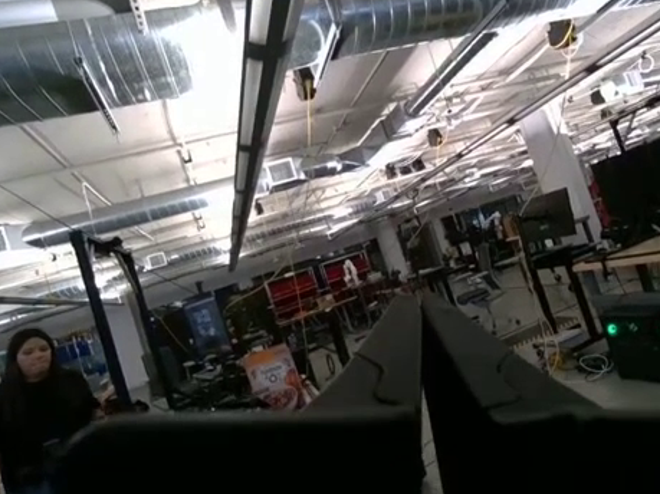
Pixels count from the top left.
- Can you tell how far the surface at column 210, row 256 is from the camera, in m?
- I'd estimate 5.270 metres.
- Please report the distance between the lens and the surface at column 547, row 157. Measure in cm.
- 484.3 centimetres.
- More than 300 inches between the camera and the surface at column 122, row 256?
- No.
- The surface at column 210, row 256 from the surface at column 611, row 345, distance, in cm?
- Close to 397.4 centimetres.
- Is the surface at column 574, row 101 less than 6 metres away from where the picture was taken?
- Yes.
